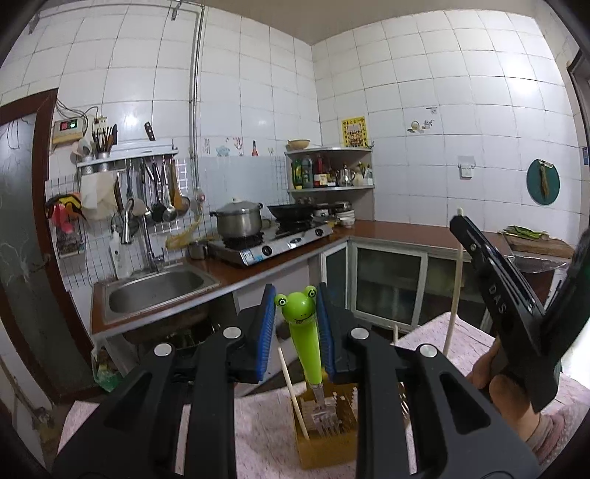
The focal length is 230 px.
point (257,357) or point (429,273) farther away ... point (429,273)
closer to viewer point (130,144) vs point (210,125) ... point (130,144)
point (130,144) → point (458,154) length (m) ... 2.19
point (458,154) distance from viewpoint (m) ... 1.33
depth reading for point (403,266) (m) ... 1.32
point (487,196) depth estimate (m) ... 1.23
